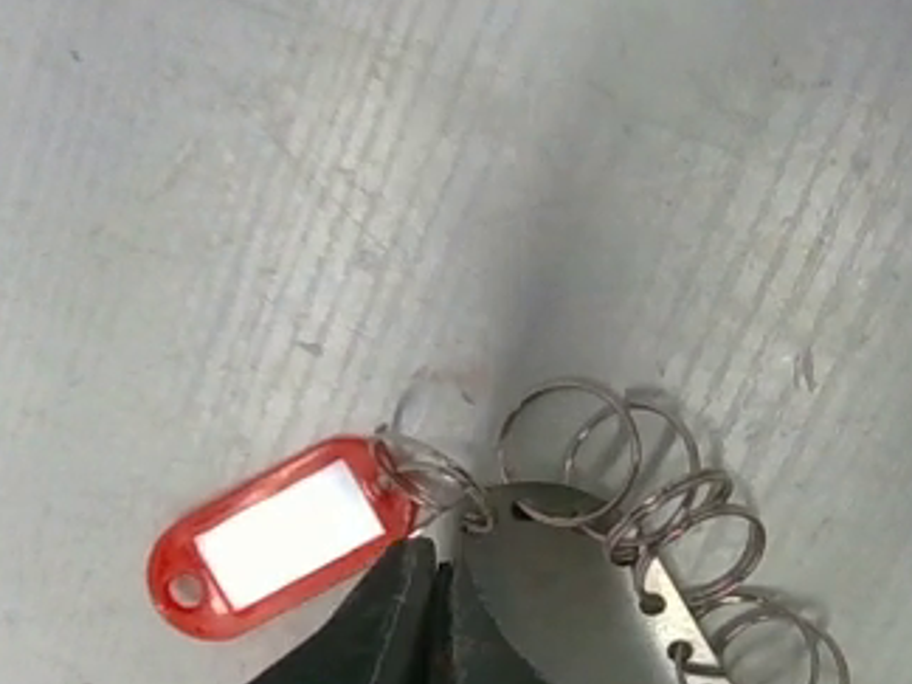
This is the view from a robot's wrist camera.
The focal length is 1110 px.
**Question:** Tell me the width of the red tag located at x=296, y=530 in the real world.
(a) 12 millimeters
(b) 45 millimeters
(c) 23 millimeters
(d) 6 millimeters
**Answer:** (c)

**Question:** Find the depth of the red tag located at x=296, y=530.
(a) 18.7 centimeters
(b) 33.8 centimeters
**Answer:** (a)

